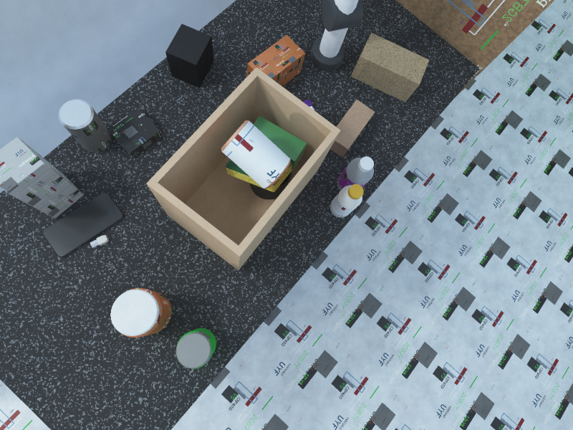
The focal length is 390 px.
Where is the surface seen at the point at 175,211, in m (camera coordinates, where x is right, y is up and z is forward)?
(-0.199, 0.007, 0.703)

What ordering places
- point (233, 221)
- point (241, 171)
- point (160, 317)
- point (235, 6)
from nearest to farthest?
point (160, 317), point (241, 171), point (233, 221), point (235, 6)

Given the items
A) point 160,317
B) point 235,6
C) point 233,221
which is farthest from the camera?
point 235,6

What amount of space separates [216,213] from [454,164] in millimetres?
1381

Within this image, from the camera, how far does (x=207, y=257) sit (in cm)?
85.6

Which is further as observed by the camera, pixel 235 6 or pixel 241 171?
pixel 235 6

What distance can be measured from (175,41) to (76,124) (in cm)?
28.5

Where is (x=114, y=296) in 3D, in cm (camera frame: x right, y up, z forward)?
(-35.7, -16.9, 81.2)

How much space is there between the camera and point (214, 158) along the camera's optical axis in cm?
84.0

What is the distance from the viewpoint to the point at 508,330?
1.685 m

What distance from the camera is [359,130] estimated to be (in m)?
0.925

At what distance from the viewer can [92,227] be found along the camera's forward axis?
0.832 m

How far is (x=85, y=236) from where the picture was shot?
0.826 m

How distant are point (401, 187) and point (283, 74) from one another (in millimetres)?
1029

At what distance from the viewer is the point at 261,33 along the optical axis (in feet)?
3.329

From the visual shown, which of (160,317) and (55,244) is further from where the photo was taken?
(55,244)

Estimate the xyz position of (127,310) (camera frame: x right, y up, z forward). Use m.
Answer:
(-0.277, -0.166, 0.678)

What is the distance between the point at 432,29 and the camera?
1088 millimetres

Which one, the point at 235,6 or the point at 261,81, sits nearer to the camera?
the point at 261,81

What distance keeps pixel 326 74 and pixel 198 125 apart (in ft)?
1.173

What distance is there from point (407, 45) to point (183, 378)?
999 mm

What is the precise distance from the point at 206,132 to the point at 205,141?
2.9 centimetres

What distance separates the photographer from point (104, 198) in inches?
33.48
